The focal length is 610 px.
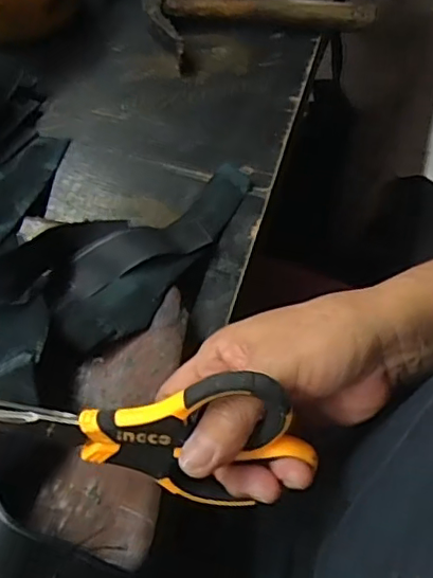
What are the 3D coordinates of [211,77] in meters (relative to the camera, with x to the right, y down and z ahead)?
(-0.004, -0.166, 0.465)

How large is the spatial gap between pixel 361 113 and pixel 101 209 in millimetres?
654

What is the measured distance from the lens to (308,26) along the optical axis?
1.556 feet

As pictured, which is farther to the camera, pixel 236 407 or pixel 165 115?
pixel 165 115

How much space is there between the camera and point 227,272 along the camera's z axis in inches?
15.35

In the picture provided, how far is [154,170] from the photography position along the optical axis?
42.6 centimetres

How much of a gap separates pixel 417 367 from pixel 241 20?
0.32 meters

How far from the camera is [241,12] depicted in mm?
470

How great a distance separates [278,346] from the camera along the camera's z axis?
0.905ft

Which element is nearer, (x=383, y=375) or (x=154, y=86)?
(x=383, y=375)

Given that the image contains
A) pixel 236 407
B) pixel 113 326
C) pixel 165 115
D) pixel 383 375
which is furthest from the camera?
pixel 165 115

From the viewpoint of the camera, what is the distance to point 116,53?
477 mm

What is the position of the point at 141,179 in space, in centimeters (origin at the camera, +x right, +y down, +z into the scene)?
(-5.3, -7.8, 42.3)

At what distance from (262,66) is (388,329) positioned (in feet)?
0.88

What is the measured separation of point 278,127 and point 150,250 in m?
0.15

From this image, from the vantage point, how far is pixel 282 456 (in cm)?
28.4

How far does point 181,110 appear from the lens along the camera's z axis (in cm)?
45.1

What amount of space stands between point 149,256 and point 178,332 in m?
0.05

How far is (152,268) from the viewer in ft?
1.19

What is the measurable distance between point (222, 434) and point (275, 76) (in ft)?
0.99

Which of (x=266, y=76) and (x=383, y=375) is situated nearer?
(x=383, y=375)

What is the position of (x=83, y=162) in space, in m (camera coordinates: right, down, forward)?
(-0.096, -0.091, 0.427)

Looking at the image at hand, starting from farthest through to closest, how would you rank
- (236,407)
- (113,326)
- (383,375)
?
1. (113,326)
2. (383,375)
3. (236,407)
